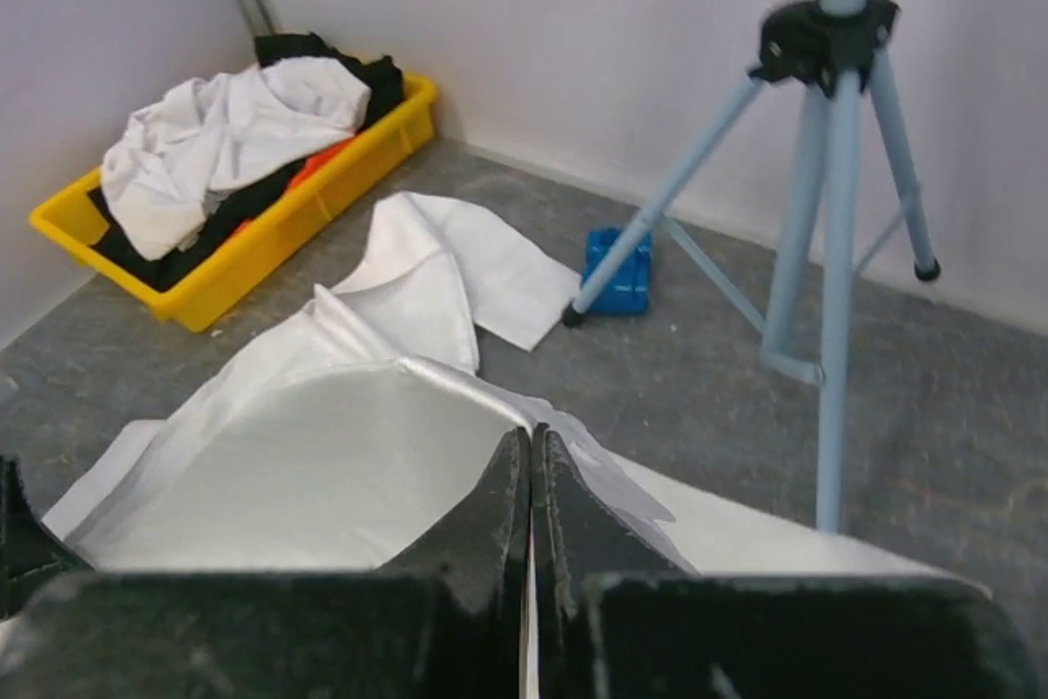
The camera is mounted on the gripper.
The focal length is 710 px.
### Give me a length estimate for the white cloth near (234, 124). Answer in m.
0.281 metres

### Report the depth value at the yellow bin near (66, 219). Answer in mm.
721 millimetres

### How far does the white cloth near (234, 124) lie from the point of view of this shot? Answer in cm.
75.0 centimetres

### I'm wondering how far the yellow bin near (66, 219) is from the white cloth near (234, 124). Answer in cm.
19.6 centimetres

